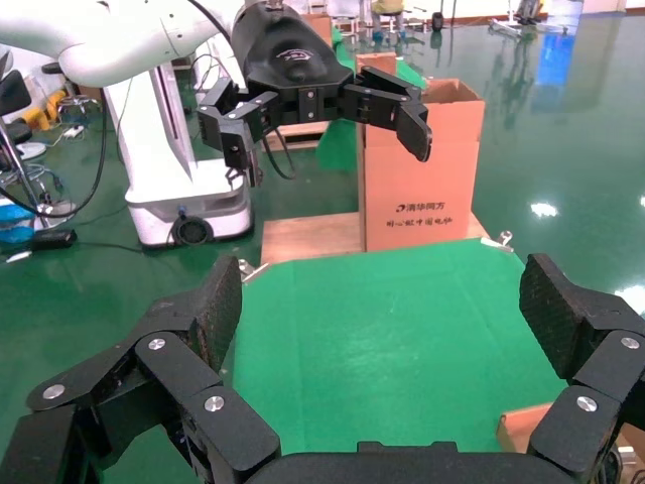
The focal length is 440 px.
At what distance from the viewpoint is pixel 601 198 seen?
2.11 meters

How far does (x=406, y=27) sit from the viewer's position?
505.4 centimetres

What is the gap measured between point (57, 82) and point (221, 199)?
2876 mm

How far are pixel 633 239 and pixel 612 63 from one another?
2942 millimetres

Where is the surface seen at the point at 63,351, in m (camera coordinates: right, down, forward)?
(-0.954, 0.406, 1.689)

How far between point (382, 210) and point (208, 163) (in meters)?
1.13

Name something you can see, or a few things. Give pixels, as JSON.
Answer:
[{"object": "tall carton", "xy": [419, 166]}]

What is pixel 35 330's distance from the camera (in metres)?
1.79

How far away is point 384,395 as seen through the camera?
0.65 meters

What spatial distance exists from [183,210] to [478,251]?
153.8cm

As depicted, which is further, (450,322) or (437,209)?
(437,209)

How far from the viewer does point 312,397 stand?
0.66m

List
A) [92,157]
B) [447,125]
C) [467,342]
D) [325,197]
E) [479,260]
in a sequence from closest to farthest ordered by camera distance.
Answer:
[467,342] → [479,260] → [447,125] → [325,197] → [92,157]

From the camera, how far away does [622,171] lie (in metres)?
2.30

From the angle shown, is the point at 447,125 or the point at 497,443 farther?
the point at 447,125

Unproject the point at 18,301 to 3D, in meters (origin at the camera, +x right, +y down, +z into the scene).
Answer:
(-1.280, 0.254, 1.941)

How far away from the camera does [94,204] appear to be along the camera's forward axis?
103.21 inches

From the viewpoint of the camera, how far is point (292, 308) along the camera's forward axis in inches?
32.39
